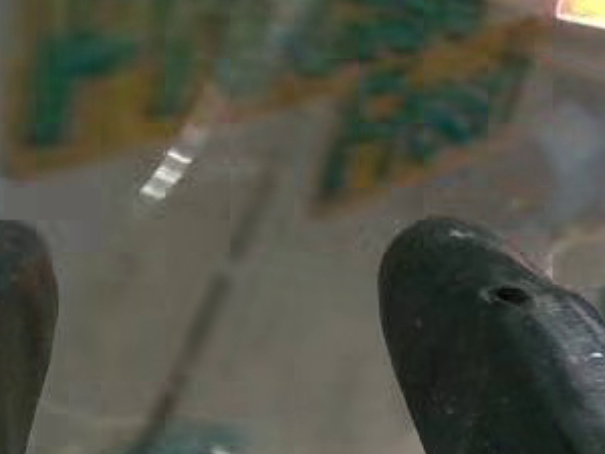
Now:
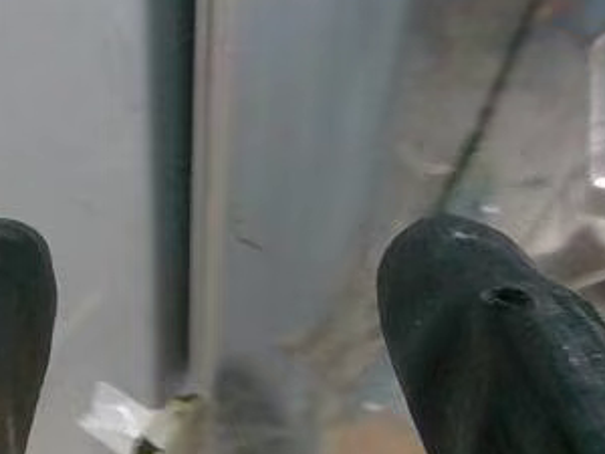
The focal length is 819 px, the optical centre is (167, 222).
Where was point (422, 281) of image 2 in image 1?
on the gripper
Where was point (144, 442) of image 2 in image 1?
out of view
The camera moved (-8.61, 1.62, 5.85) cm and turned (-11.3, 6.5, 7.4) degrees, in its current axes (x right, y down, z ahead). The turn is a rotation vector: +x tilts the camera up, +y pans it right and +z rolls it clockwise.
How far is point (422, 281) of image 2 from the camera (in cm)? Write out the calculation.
In image 1: it moves with the camera, so can't triangulate
Depth ≈ 9.0 cm
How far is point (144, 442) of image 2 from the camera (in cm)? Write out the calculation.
In image 1: out of view, so can't triangulate
Depth ≈ 23.4 cm
